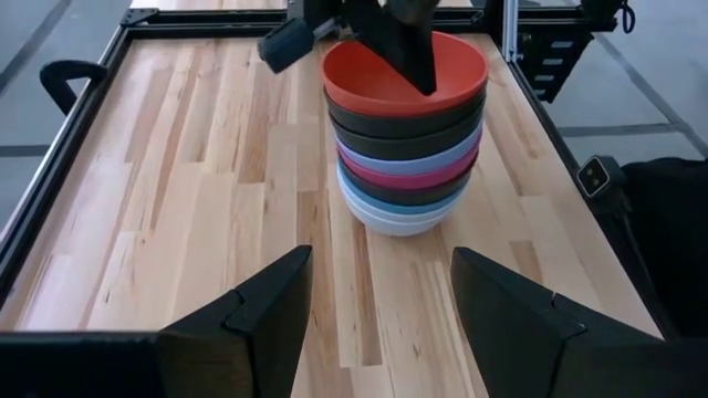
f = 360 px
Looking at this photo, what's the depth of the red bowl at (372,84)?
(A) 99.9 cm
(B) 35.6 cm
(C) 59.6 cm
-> (B) 35.6 cm
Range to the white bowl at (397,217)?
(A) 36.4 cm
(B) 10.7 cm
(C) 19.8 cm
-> (A) 36.4 cm
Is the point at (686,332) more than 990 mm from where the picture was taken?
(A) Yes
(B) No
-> (B) No
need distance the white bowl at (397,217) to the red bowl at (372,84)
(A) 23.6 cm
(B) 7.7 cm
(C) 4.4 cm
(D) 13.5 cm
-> (D) 13.5 cm
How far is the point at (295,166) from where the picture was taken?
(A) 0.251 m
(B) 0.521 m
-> (B) 0.521 m
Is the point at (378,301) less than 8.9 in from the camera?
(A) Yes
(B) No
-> (B) No
